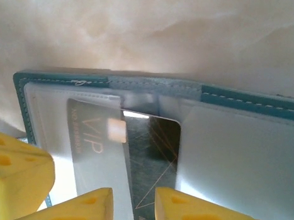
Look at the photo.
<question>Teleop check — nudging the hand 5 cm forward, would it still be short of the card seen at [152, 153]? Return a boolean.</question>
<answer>false</answer>
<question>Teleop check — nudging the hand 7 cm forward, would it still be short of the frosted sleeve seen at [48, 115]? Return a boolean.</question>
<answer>false</answer>
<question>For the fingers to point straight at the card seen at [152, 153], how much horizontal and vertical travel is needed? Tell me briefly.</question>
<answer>Shift 0.8 cm to the right and 0.7 cm up.</answer>
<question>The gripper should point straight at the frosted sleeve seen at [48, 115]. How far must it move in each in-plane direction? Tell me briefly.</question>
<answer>That's 4.5 cm to the left and 1.1 cm up.</answer>
